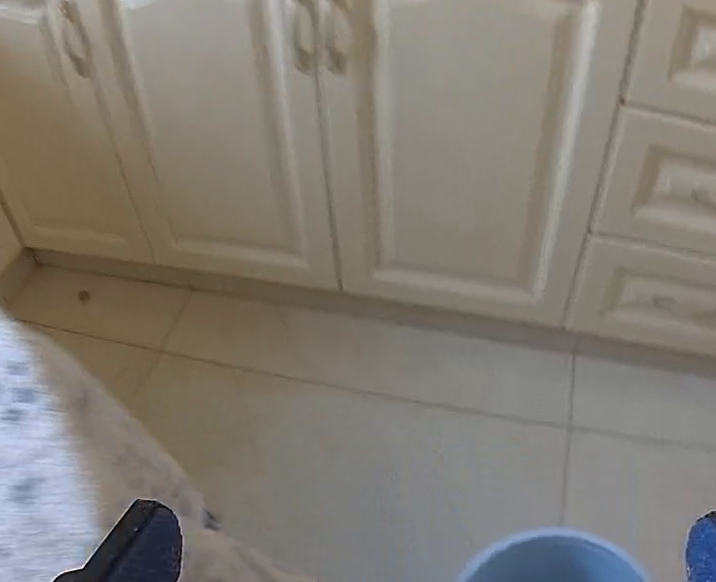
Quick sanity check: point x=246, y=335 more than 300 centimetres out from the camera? No
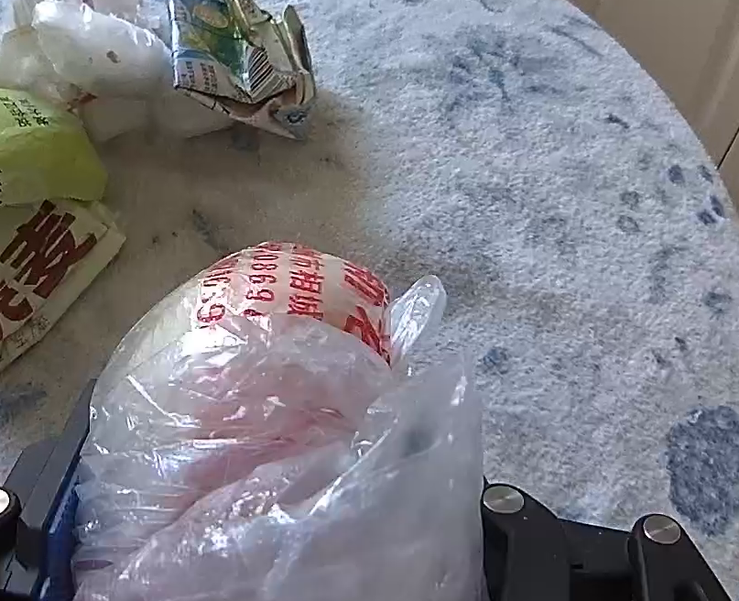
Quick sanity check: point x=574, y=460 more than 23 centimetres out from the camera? No
